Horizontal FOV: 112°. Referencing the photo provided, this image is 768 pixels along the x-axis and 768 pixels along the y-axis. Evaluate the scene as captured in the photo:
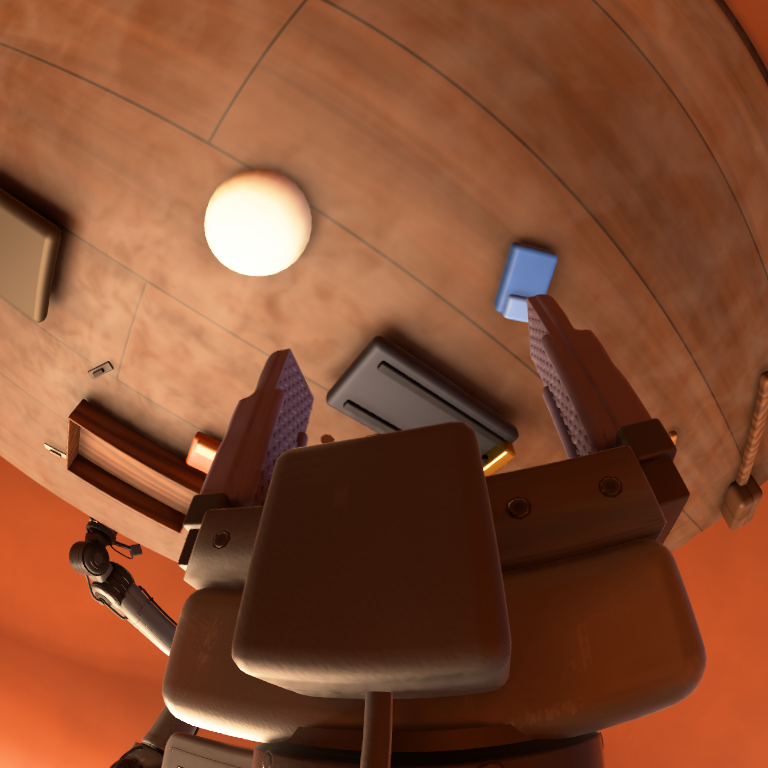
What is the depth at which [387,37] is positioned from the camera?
0.171 meters

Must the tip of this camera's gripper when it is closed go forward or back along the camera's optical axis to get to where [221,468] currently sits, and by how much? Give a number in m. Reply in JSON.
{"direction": "back", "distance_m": 0.049}

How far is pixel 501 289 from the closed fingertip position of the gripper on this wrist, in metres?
0.135

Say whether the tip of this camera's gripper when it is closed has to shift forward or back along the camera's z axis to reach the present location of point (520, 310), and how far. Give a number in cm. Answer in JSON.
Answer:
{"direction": "forward", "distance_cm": 10.3}

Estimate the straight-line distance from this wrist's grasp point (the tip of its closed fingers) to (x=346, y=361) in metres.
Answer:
0.157

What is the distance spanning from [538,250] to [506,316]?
0.170 feet

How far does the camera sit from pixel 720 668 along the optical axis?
91.0 centimetres

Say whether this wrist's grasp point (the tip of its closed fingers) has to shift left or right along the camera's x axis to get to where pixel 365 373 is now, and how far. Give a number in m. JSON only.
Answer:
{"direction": "left", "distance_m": 0.025}

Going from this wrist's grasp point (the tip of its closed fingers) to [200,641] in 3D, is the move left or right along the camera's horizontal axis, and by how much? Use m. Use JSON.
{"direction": "left", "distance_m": 0.045}

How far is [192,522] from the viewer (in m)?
0.092

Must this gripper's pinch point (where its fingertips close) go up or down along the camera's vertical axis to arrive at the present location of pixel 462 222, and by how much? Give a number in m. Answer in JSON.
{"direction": "up", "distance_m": 0.094}

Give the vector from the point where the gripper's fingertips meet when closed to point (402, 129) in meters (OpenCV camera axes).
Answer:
(0.000, -0.143, 0.050)

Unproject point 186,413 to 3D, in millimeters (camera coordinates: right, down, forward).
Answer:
(-190, 28, 346)

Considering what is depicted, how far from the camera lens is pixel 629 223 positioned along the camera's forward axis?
0.765 ft

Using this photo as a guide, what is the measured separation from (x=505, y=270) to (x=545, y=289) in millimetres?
32

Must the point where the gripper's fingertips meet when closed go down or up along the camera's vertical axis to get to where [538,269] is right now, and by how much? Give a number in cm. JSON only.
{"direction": "up", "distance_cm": 6.5}

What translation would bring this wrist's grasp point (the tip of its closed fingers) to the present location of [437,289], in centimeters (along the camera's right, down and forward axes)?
(2.6, -5.3, 11.5)

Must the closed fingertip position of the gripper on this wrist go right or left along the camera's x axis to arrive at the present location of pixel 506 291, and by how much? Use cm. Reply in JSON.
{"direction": "right", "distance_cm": 7.3}

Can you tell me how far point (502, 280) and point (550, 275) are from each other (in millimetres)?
35

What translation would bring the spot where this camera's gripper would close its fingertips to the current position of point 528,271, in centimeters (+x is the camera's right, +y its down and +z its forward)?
(8.7, -6.3, 9.1)
